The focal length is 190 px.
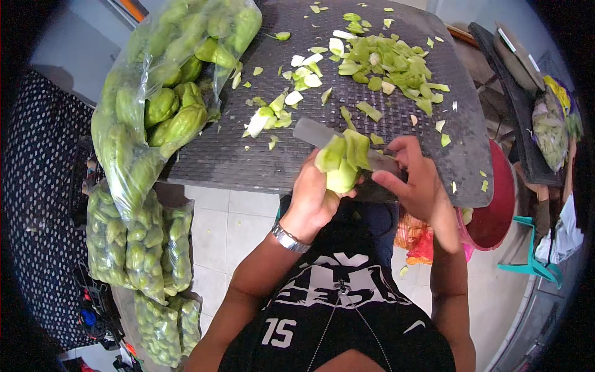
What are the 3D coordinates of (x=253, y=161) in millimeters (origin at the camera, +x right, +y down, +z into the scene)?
(-87, -47, 379)

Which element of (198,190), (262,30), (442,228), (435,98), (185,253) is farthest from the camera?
(198,190)

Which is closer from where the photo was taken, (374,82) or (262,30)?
(374,82)

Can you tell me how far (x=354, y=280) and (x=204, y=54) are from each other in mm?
605

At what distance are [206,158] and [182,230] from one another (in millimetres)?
817

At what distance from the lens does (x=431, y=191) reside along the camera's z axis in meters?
0.22

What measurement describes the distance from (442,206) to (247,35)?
1.839 ft

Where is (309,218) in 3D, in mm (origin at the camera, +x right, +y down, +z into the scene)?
(18, 46, 262)

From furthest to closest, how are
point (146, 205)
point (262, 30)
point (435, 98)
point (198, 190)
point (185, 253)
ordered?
point (198, 190)
point (185, 253)
point (146, 205)
point (262, 30)
point (435, 98)

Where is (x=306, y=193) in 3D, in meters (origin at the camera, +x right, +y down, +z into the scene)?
(0.013, 0.012, 0.251)

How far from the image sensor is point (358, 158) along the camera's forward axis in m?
0.24

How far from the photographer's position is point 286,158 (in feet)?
1.22

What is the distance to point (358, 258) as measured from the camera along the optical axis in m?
0.35

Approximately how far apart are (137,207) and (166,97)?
0.778 ft

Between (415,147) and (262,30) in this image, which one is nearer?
(415,147)

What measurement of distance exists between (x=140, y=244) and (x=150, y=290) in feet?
0.84

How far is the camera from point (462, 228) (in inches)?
17.09

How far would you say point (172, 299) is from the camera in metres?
0.91

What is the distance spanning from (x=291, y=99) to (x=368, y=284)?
0.40 metres

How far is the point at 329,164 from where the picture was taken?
217 mm

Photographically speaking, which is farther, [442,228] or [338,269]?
[338,269]

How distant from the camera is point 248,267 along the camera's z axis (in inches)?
12.41

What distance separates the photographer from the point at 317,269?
1.103 ft
